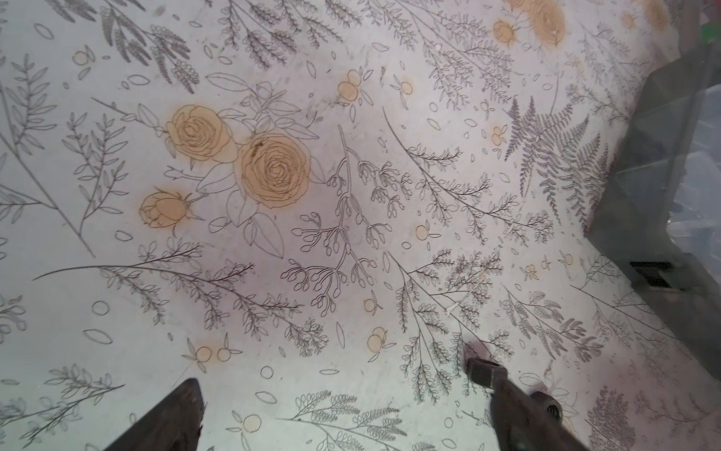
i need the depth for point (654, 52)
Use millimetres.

316 mm

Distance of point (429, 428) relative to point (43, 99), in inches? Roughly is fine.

10 in

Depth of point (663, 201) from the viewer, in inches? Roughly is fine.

8 in

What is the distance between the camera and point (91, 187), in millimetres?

129 mm

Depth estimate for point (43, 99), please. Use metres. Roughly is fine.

0.13 m

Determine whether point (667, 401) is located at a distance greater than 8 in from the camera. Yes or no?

Yes

